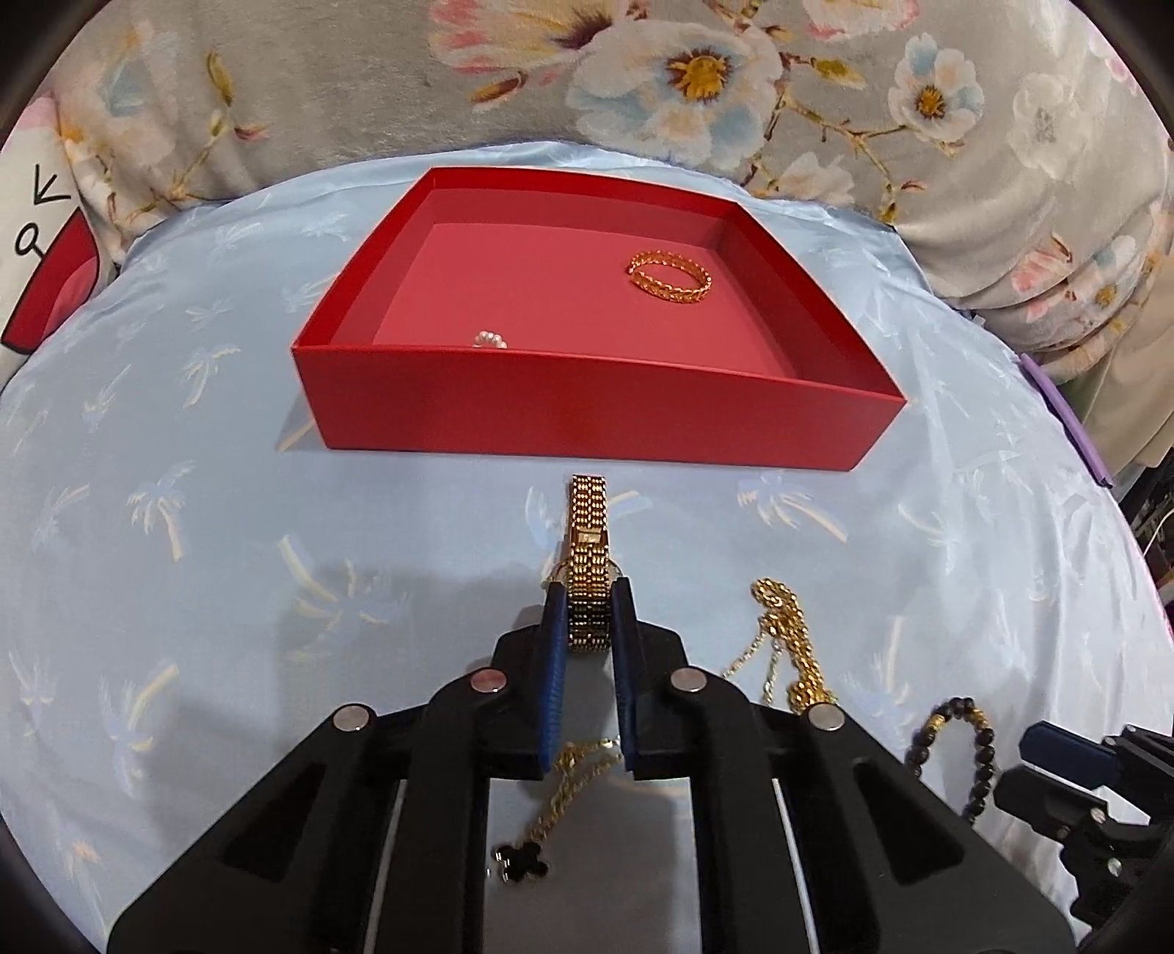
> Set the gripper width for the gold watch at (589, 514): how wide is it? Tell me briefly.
About 0.6 in, judging by the image.
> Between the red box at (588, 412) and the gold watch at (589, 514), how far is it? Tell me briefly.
Looks like 1.4 in.
